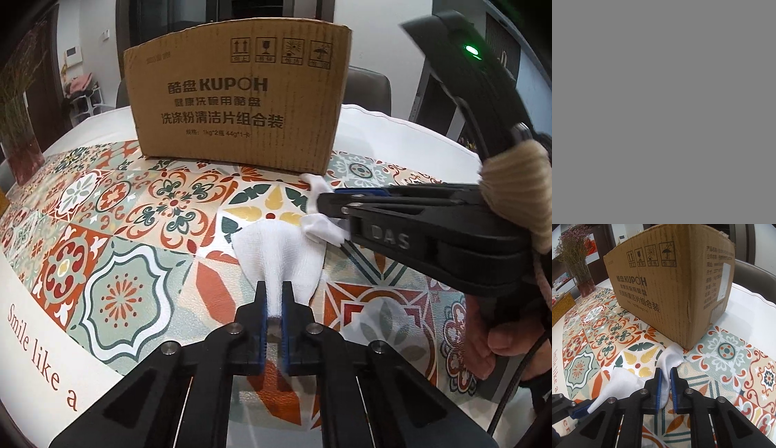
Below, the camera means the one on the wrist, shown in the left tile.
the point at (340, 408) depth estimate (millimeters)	40
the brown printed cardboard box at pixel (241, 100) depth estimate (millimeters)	158
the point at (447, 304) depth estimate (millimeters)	122
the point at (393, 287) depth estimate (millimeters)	134
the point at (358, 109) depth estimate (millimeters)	418
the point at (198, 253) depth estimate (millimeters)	146
